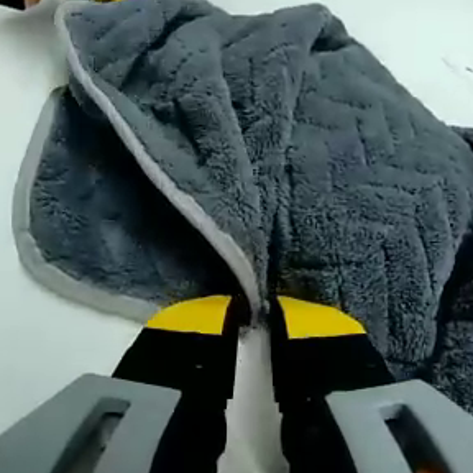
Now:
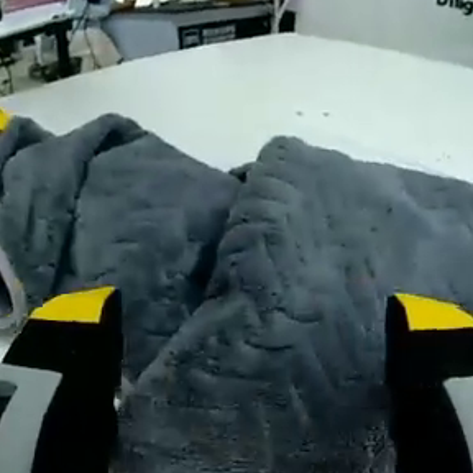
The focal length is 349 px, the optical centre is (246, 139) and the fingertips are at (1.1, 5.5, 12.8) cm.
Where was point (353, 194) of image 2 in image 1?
out of view
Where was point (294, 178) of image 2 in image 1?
out of view
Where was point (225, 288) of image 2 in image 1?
out of view
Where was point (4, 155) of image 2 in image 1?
[155, 24]
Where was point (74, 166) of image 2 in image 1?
[288, 72]
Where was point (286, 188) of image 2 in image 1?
out of view
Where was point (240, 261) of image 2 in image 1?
out of view
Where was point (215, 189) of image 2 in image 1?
[458, 158]
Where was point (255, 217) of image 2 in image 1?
out of view
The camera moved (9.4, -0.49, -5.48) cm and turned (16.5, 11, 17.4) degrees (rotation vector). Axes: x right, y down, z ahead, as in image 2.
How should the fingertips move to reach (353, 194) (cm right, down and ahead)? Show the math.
Match in image 1: out of view, so can't triangulate
Estimated depth ~ 20.3 cm
Right of the camera ~ 6.5 cm
Down from the camera ~ 3.4 cm
From the fingertips = (right, down, depth) - fingertips = (6.5, 3.4, 20.3) - (1.1, 5.5, 12.8) = (5.4, -2.1, 7.5) cm
Between the fingers? no
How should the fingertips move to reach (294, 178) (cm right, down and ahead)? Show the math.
Match in image 1: out of view, so can't triangulate
Estimated depth ~ 19.1 cm
Right of the camera = (x - centre x) * depth / focal length = (294 - 246) * 19.1 / 349 = 2.6 cm
Down from the camera = (y - centre y) * depth / focal length = (178 - 139) * 19.1 / 349 = 2.1 cm
From the fingertips = (right, down, depth) - fingertips = (2.6, 2.1, 19.1) - (1.1, 5.5, 12.8) = (1.5, -3.4, 6.3) cm
Between the fingers? no
